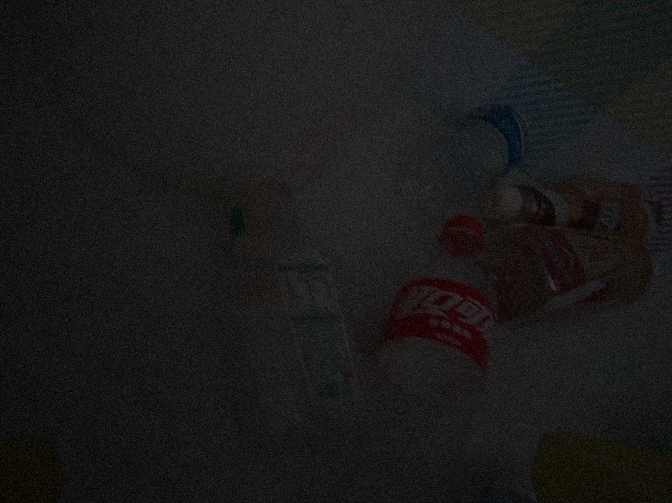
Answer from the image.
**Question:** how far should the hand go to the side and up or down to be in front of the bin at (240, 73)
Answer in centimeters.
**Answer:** I'd say 2.5 centimetres to the left and 6.2 centimetres up.

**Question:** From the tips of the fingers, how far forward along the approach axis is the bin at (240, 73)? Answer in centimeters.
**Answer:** Around 17.7 centimetres to go.

